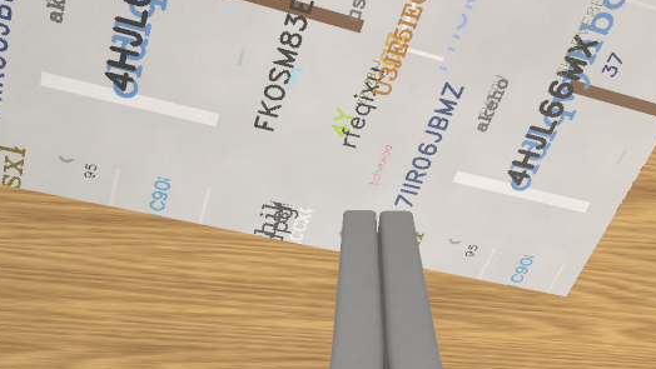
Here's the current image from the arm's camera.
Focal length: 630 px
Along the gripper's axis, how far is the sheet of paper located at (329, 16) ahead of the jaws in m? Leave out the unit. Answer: 0.107
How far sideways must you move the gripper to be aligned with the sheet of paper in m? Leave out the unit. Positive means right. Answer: -0.010
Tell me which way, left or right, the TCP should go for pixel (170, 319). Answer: left
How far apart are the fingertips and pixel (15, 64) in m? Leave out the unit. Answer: 0.151
